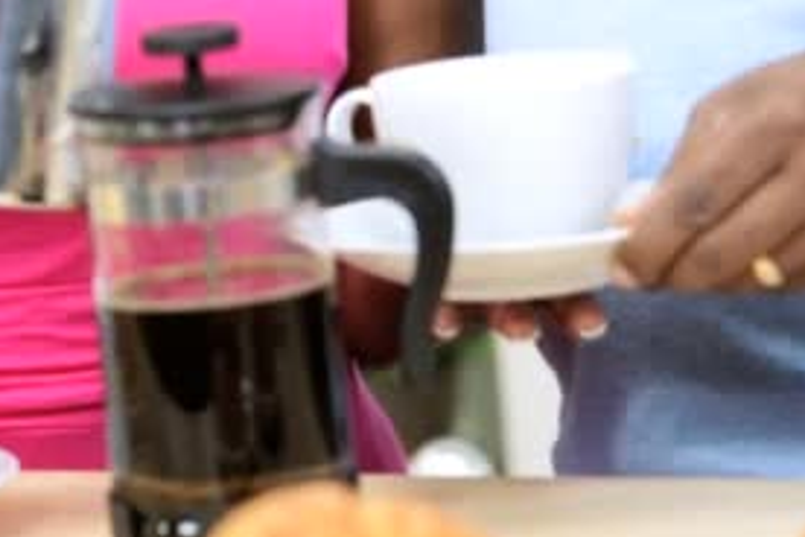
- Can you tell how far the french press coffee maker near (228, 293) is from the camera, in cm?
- 166.3 cm or so.
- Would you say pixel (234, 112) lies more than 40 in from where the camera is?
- yes
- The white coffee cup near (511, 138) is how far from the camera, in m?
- It's roughly 1.784 m from the lens.
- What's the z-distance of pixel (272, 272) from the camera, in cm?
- That's 166.9 cm.
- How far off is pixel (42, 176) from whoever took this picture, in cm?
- It's 178.5 cm away.
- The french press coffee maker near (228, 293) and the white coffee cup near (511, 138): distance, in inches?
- That's roughly 6.9 in.
